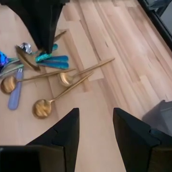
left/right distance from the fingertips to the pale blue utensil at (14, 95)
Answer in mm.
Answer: It's 157 mm left.
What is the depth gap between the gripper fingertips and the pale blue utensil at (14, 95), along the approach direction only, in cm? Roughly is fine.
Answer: Around 20 cm forward.
